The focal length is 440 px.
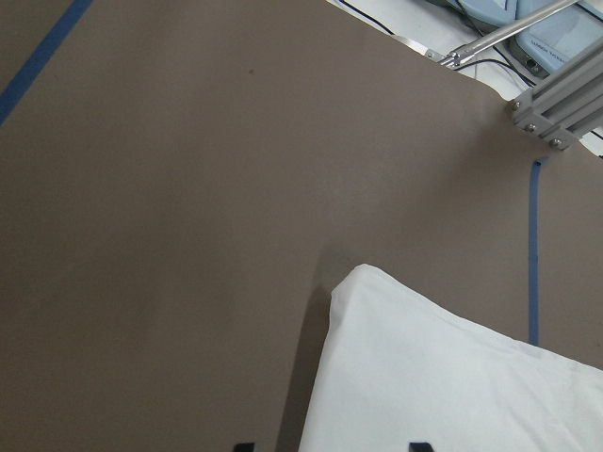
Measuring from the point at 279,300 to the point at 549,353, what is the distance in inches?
8.88

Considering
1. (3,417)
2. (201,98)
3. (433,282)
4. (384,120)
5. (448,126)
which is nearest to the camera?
(3,417)

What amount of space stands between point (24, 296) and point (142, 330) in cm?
6.0

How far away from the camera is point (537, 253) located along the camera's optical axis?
0.379 m

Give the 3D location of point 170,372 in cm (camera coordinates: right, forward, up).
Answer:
(-7.1, 23.5, -7.7)

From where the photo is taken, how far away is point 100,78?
280 mm

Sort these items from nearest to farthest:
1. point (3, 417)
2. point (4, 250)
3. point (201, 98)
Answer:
point (3, 417), point (4, 250), point (201, 98)

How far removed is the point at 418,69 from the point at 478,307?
222mm

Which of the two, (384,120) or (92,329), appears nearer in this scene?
(92,329)

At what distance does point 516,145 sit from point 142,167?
13.43 inches

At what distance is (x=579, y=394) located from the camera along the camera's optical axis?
33.9cm

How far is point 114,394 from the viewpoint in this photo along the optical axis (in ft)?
0.726

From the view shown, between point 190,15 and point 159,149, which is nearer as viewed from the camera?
point 159,149

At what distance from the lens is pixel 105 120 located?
10.68 inches

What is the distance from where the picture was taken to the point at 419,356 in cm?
29.7

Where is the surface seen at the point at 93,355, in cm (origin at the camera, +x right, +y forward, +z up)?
(-10.6, 22.4, -6.5)

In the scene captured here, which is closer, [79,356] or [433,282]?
[79,356]

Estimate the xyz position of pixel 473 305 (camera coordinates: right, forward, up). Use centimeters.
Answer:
(12.9, 33.1, -5.8)

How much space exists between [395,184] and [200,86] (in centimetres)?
16.3

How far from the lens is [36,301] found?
22.3 cm

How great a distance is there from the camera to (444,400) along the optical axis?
0.291m

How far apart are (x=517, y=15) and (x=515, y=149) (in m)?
0.368

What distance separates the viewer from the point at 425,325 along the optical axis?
0.308m
